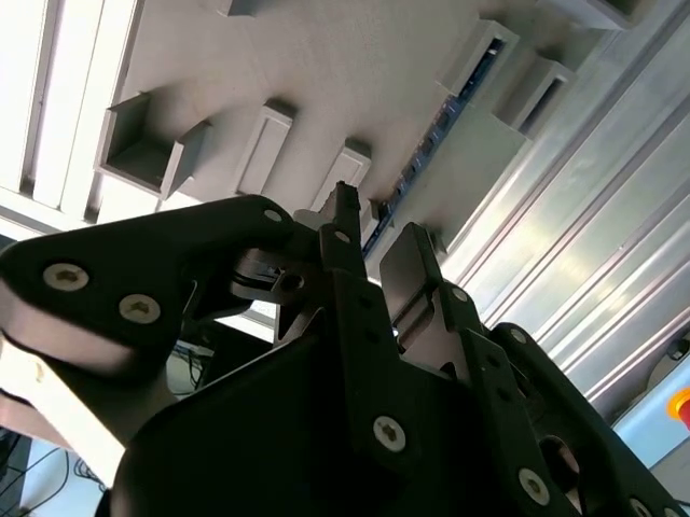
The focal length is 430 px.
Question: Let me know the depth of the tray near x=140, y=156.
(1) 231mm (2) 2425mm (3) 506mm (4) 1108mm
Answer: 1

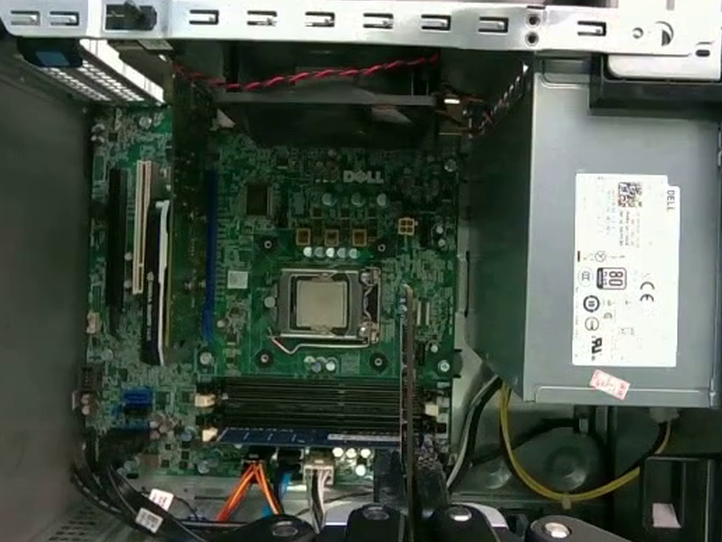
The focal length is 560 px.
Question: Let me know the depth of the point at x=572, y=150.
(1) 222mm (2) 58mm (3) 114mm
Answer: 1

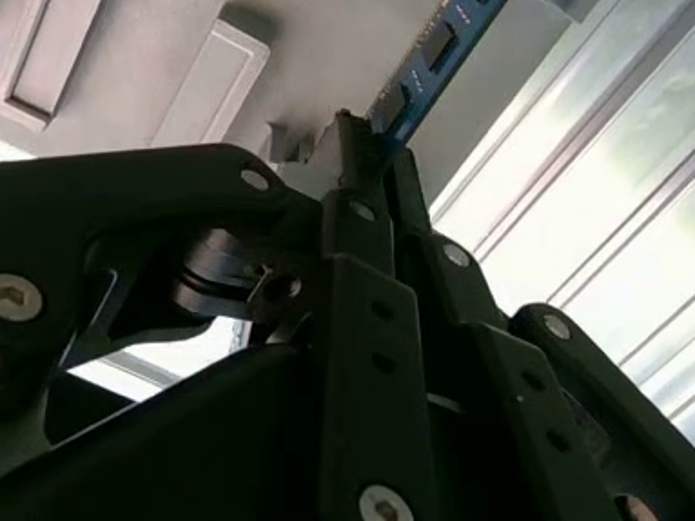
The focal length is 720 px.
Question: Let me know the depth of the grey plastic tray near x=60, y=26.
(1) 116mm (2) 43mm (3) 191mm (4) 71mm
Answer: 3

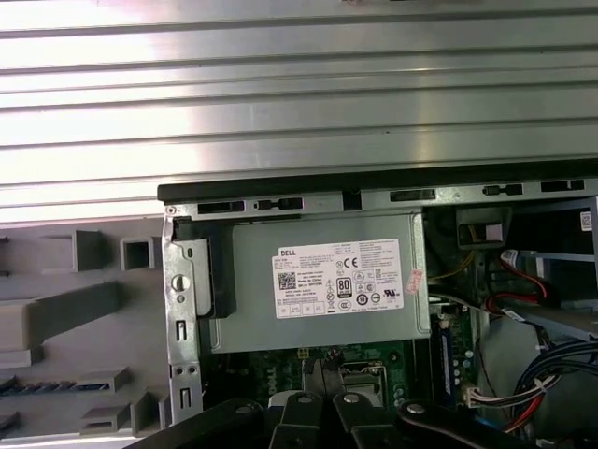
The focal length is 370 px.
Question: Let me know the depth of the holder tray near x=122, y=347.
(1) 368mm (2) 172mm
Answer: 1

